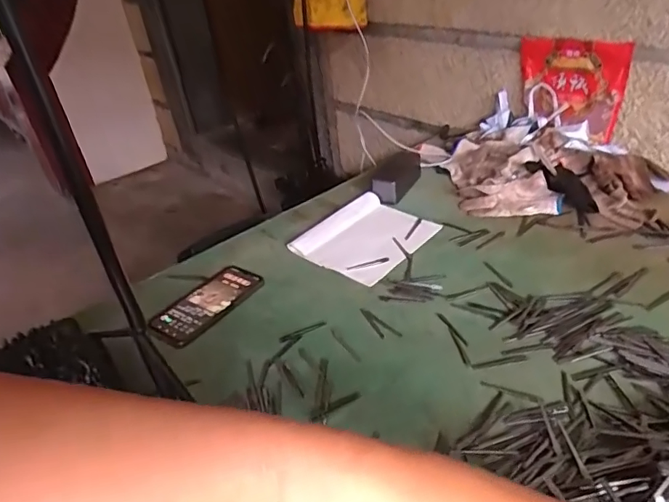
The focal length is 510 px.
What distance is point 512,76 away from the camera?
1056 millimetres

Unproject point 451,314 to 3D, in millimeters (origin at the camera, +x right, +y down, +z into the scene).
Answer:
(158, 86, 672)

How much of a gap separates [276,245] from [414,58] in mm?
627

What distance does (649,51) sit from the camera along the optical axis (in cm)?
82.6

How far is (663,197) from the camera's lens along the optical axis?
0.82m

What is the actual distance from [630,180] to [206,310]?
2.411 feet

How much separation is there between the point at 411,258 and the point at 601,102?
484 mm

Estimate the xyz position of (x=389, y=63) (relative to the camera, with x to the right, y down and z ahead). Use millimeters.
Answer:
(139, -468, 1260)

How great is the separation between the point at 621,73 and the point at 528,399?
647mm

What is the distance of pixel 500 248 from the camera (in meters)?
0.79

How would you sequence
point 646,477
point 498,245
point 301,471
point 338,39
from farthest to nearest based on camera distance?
point 338,39, point 498,245, point 646,477, point 301,471

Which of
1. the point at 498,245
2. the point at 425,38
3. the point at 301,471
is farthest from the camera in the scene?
the point at 425,38

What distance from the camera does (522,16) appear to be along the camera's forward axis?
103.2 cm

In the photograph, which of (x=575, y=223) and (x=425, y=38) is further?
(x=425, y=38)

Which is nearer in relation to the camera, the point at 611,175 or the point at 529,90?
the point at 611,175

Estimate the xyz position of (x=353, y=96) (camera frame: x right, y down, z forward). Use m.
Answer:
(0.058, -0.456, 1.496)

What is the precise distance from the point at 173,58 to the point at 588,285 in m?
2.49

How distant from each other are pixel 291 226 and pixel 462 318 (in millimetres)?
375

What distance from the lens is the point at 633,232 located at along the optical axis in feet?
2.49

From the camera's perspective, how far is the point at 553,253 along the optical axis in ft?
2.48

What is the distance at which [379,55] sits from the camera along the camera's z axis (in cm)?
129.5

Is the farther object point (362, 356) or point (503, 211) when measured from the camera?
point (503, 211)

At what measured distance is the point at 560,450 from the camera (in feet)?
1.57
